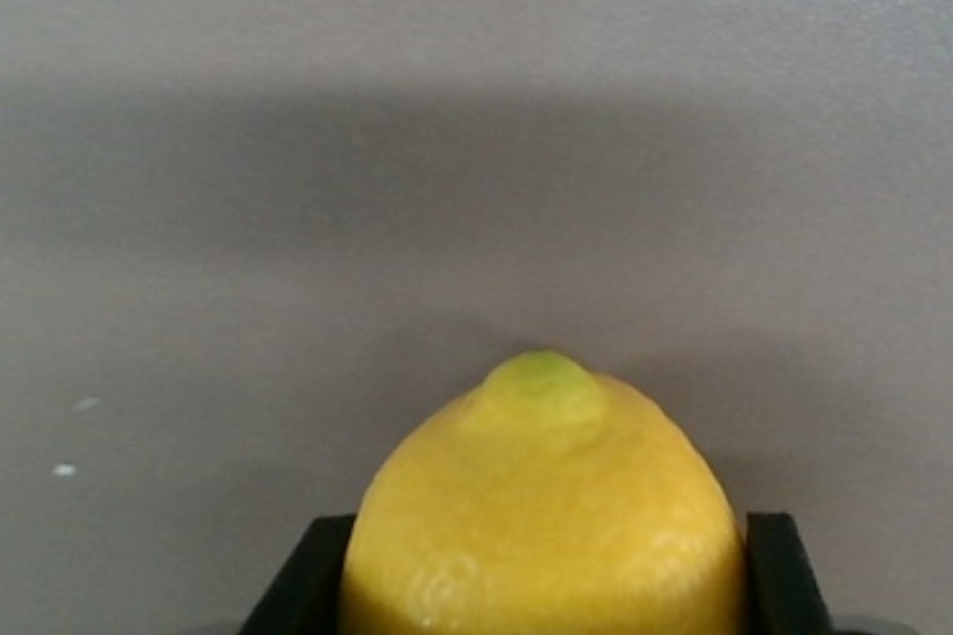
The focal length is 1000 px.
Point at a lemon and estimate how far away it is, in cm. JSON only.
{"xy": [546, 623], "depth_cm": 12.1}
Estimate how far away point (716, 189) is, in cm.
17.8
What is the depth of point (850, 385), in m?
0.181
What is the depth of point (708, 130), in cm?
17.6
